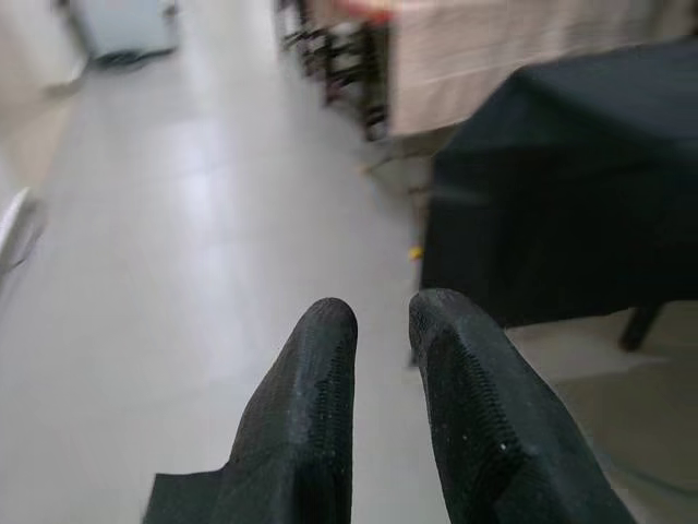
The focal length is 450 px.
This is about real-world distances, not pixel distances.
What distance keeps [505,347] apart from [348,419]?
28 mm

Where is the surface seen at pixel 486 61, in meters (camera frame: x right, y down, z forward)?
(0.248, -0.373, 0.854)

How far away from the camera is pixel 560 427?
2.35 inches

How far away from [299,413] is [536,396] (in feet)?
0.11

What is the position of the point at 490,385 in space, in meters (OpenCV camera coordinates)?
(0.019, 0.019, 0.065)

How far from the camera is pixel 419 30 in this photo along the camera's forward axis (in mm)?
778

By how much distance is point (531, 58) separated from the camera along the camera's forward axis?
2.904ft

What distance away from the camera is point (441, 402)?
0.257 feet

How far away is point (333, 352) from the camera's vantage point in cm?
7.5

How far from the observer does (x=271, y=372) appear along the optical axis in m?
0.08

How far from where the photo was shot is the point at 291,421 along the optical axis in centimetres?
6.1

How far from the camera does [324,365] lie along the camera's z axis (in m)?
0.07

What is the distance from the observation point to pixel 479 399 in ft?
0.21

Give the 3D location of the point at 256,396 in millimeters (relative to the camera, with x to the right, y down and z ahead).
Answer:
(-16, 23, 72)
